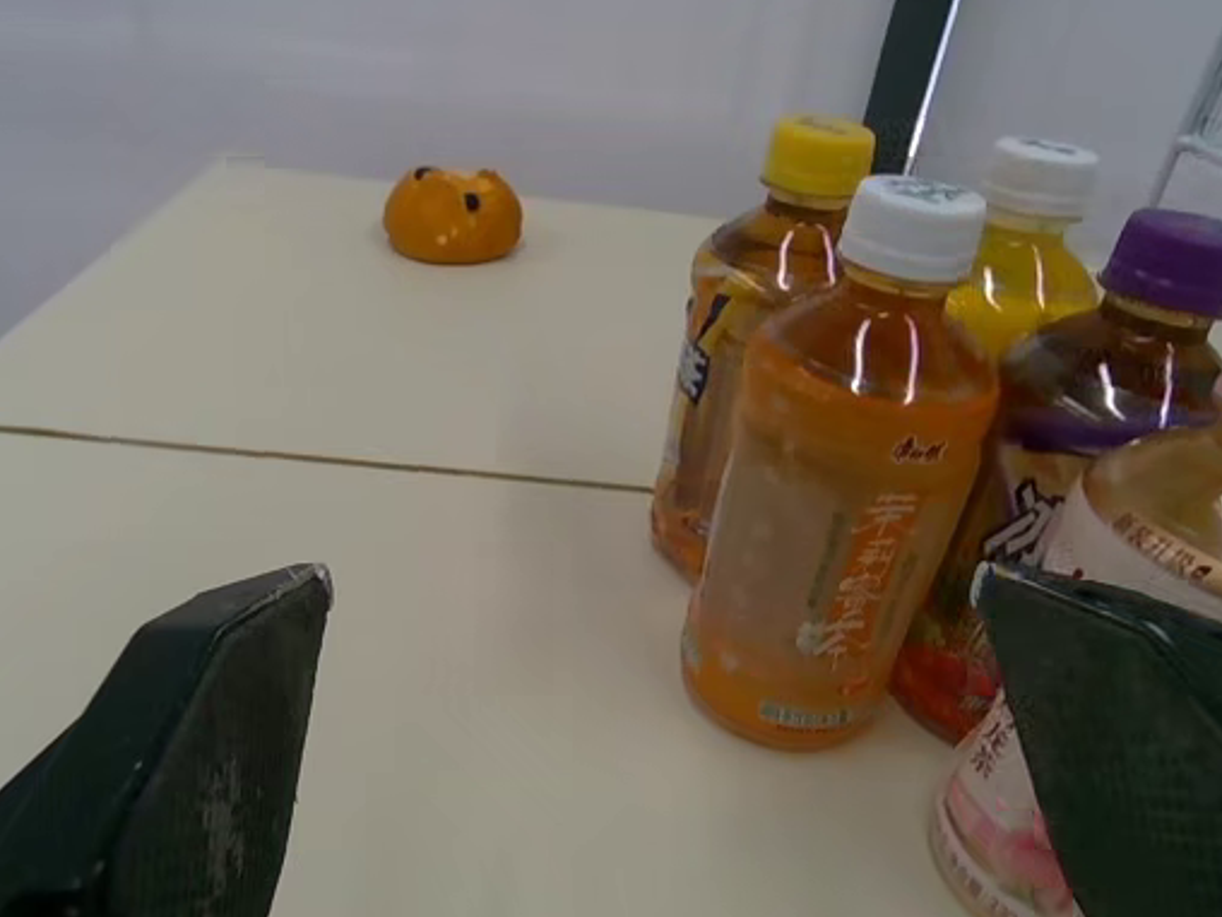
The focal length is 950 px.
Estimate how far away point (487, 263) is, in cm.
57.9
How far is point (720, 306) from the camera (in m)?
0.282
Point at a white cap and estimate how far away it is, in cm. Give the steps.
Position in the image: (912, 227)
Opposite edges: (849, 212), (978, 244)
Size in pixels = sqrt((978 - 849)^2 + (244 - 212)^2) = 133 px
Real size ≈ 2.9 cm
Distance from the camera = focal length * real size / size in pixels = 950 * 2.9 / 133 = 20.7 cm
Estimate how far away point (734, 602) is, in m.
0.256
